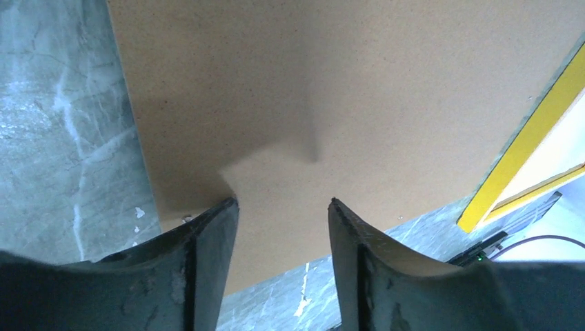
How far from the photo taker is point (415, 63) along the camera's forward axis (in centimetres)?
15.8

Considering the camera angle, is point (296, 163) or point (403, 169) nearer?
point (296, 163)

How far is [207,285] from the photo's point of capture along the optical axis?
10.1cm

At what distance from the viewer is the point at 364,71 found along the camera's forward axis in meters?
0.144

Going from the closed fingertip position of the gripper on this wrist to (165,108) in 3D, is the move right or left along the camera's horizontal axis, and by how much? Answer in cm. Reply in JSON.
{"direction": "left", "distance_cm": 4.0}

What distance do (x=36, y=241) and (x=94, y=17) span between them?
0.092 m

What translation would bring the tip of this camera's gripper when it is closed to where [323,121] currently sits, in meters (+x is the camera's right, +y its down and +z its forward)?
(0.022, -0.041, 0.003)

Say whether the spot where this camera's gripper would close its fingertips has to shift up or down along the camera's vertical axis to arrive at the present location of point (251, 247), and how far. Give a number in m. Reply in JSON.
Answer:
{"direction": "down", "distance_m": 0.034}

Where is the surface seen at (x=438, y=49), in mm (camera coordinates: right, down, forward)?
(79, -64, 159)

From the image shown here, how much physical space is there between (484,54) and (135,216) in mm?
216

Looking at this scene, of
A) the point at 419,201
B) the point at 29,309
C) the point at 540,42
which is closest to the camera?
the point at 29,309

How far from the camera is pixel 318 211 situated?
204mm

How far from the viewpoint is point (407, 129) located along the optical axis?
19.3 cm

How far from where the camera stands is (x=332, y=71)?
5.33 inches

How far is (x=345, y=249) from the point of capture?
0.320 ft

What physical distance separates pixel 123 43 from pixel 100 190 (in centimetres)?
6.0

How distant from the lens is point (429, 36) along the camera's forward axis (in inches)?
5.93

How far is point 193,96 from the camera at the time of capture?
11.2 centimetres

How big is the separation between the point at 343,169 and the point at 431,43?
0.085m

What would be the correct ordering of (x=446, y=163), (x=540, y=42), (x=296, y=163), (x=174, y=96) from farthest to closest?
(x=446, y=163)
(x=540, y=42)
(x=296, y=163)
(x=174, y=96)

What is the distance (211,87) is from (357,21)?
67 millimetres

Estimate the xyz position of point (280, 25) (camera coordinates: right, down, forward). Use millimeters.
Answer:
(-4, -53, 111)

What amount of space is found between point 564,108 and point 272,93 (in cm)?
28.0

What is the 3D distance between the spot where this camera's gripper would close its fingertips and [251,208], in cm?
2.6

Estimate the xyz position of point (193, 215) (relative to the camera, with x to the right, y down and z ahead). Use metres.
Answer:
(-0.050, 0.024, 0.150)

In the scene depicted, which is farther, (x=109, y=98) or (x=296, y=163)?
(x=296, y=163)

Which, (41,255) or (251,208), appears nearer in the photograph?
(41,255)
